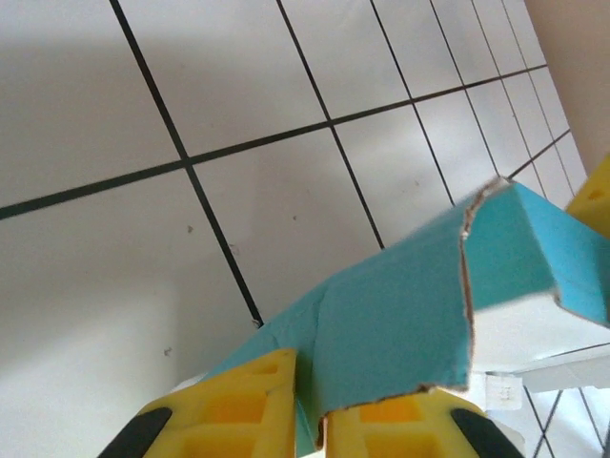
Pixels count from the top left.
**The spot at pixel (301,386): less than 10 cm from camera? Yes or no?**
Yes

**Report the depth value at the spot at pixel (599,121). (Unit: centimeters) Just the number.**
55.3

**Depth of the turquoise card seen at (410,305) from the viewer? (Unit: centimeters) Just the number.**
6.0

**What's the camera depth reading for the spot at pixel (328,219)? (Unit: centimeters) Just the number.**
21.4

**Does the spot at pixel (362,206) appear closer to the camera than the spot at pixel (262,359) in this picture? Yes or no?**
No

